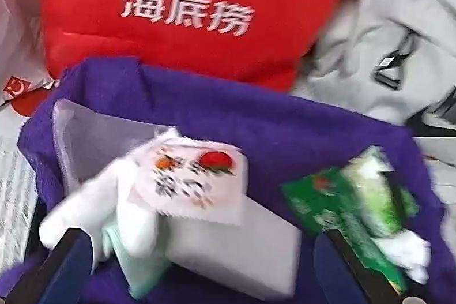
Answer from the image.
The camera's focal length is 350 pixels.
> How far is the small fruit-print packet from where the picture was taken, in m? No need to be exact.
From the viewpoint of this photo, the small fruit-print packet is 0.20 metres away.
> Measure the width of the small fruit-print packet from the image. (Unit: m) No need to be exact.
The small fruit-print packet is roughly 0.06 metres across.
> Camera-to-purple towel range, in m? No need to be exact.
The purple towel sits 0.32 metres from the camera.
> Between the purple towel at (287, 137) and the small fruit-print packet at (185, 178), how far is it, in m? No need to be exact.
The distance of the small fruit-print packet at (185, 178) from the purple towel at (287, 137) is about 0.15 metres.
